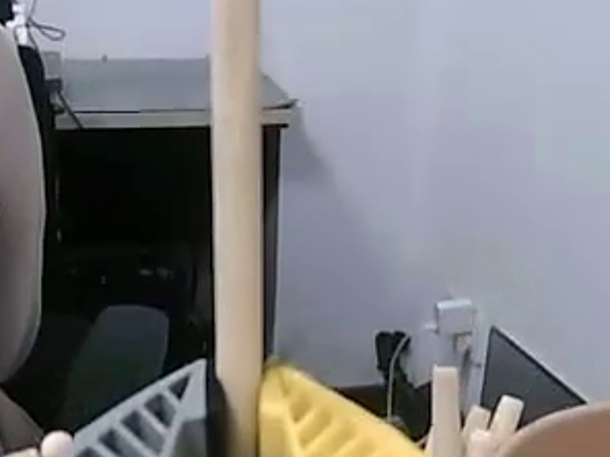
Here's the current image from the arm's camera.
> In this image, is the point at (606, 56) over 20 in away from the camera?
Yes
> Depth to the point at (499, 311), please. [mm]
Estimated at 1319 mm.
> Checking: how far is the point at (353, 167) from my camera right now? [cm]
Somewhere near 160.3 cm.
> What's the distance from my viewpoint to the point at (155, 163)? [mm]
Roughly 1483 mm.
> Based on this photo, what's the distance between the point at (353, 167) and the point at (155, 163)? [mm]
The distance is about 343 mm.
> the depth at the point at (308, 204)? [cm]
Roughly 163.9 cm from the viewpoint.
